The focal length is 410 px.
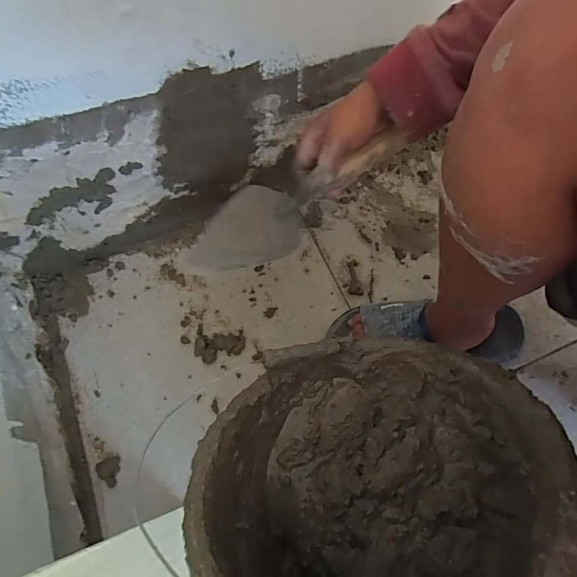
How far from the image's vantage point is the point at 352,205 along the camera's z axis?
0.65 metres

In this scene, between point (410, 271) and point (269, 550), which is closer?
point (269, 550)

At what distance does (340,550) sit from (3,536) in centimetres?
31.8

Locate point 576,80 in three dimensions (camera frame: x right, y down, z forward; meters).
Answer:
(0.124, -0.090, 0.175)

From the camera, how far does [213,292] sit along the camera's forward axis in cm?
60.2

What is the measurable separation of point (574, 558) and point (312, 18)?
1.633ft

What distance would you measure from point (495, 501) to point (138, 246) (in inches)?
22.04

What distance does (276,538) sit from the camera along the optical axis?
16.04 inches

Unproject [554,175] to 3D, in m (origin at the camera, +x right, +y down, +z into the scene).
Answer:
(0.136, -0.058, 0.208)

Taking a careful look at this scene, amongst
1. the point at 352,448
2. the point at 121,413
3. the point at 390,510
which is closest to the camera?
the point at 390,510

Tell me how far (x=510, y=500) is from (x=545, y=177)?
0.937 ft

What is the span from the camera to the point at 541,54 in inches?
7.11

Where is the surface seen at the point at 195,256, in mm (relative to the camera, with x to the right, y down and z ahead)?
(-104, -36, 456)

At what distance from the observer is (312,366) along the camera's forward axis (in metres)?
0.42

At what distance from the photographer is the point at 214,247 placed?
0.46 m

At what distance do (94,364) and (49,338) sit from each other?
0.08m

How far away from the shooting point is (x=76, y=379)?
562 millimetres

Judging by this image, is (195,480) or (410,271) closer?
(195,480)

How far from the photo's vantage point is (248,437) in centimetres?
40.0

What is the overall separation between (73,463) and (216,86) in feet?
1.59

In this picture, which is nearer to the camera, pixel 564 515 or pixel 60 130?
pixel 564 515

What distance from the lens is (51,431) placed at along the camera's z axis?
496 mm

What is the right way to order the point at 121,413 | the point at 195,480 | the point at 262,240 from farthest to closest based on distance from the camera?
the point at 121,413 > the point at 262,240 > the point at 195,480
